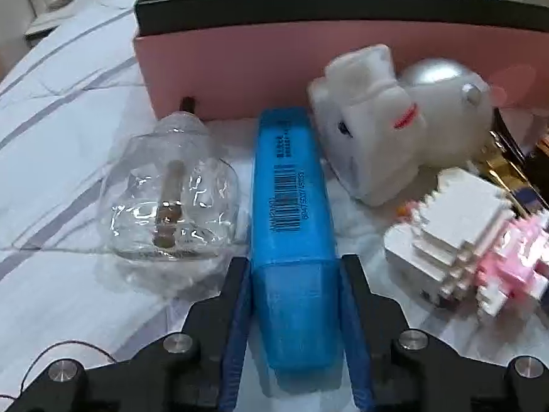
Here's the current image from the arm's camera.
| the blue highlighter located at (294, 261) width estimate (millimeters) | 25 |
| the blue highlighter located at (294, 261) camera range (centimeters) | 10.8 |
